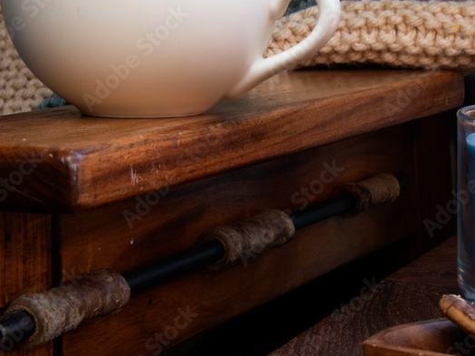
### Measure how far the rope-wrapped handle grip at (210,249) and the spot at (316,119) are from each other.
A) 8.2 centimetres
B) 14.4 centimetres
A

### Which is farther from the spot the photo was taken from, the spot at (451,41) or the rope-wrapped handle grip at (210,249)?
A) the rope-wrapped handle grip at (210,249)
B) the spot at (451,41)
B

### Of the spot at (316,119) and the spot at (83,297), which one is farther from the camera?
A) the spot at (83,297)
B) the spot at (316,119)
B

